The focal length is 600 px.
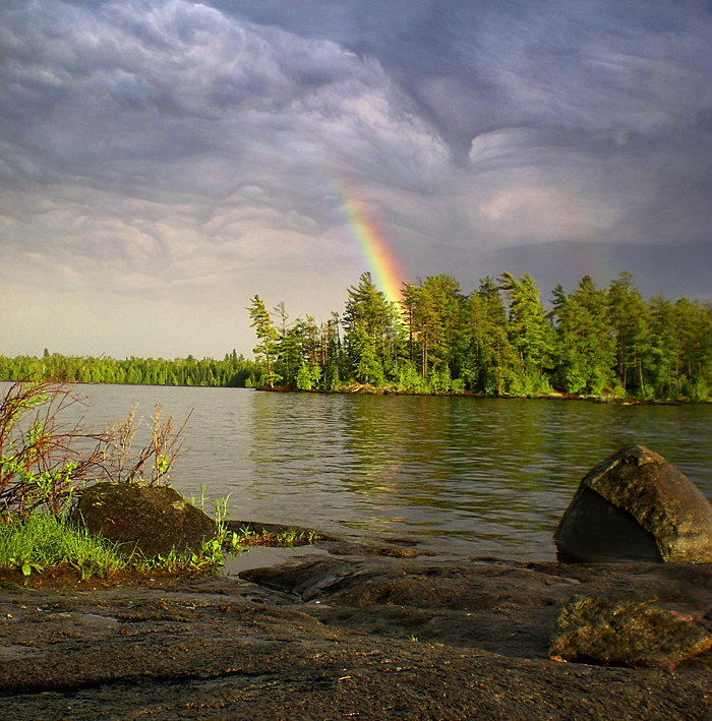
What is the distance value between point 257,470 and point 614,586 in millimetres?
13455

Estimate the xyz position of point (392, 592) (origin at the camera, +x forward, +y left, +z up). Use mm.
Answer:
(6797, -409, -2630)

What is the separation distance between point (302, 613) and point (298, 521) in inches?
256

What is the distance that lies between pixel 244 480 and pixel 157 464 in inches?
316

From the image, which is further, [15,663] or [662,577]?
[662,577]

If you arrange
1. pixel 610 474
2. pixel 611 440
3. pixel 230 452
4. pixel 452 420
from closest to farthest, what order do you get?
pixel 610 474 < pixel 230 452 < pixel 611 440 < pixel 452 420

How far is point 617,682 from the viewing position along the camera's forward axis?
3.46 metres

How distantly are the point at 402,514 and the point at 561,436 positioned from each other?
2146 centimetres

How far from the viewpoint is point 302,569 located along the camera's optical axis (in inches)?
326

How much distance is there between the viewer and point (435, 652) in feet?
13.3

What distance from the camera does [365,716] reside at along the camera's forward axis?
288 cm

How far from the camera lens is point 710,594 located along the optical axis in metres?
5.82

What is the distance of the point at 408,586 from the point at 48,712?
455cm

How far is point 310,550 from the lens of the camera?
9.75 m

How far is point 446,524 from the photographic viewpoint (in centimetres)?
1230

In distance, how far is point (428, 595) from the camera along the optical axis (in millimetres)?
6562

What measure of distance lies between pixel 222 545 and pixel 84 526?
7.43 ft

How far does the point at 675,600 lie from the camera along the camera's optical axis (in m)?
5.48

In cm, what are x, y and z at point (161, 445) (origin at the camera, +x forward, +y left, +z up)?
(918, 298, -131)

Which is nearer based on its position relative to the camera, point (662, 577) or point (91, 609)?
point (91, 609)

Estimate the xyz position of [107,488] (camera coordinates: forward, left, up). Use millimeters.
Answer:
(8312, 3449, -1778)

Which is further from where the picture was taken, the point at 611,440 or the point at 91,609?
the point at 611,440

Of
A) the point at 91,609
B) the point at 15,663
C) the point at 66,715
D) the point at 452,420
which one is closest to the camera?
the point at 66,715
